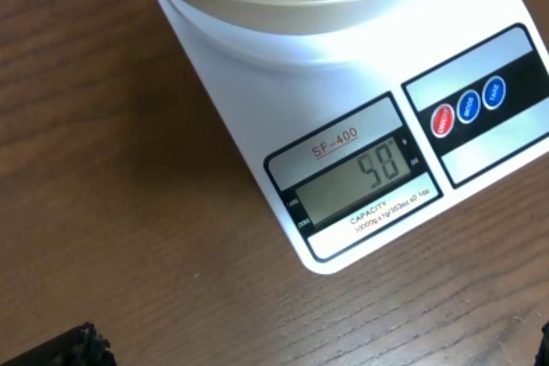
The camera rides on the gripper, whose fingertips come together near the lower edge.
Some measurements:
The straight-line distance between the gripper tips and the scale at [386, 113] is 14.3 cm.
